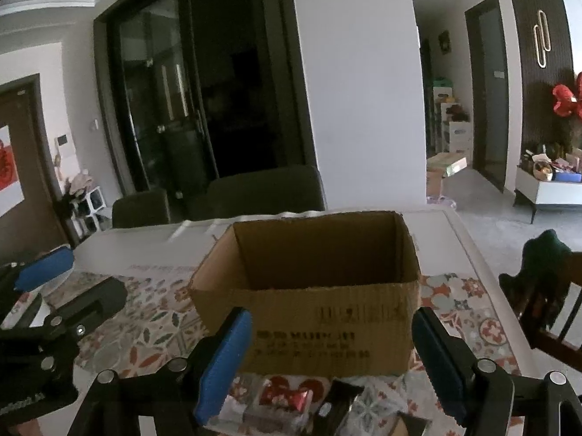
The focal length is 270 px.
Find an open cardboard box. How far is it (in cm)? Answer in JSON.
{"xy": [319, 254], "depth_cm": 37.6}
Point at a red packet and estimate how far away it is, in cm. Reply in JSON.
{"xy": [283, 400], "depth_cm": 26.5}
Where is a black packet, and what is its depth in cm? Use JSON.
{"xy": [334, 413], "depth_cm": 24.9}
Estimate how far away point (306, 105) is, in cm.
127.9
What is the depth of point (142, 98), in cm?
138.5
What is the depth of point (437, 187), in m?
1.846
